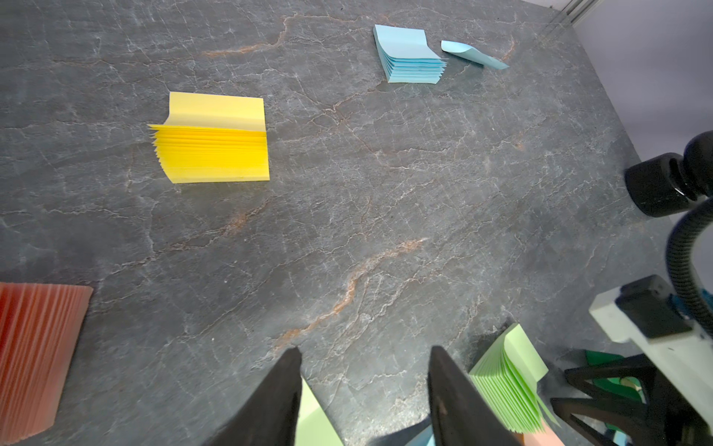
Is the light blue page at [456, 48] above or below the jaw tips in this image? Above.
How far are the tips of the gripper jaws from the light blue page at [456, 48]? About 0.412 metres.
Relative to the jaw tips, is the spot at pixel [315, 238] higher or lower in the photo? Higher.
